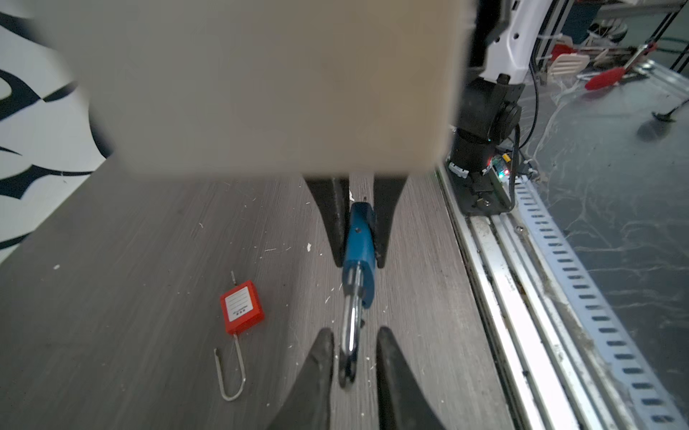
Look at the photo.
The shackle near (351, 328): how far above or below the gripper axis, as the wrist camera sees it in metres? Should be 0.016 m up.
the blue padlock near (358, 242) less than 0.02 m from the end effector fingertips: No.
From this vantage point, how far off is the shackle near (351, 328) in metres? The camera is 0.082 m from the shackle near (351, 328).
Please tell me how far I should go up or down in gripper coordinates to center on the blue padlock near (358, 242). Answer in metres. The gripper's vertical error to the blue padlock near (358, 242), expressed in its own frame, is 0.027 m up.
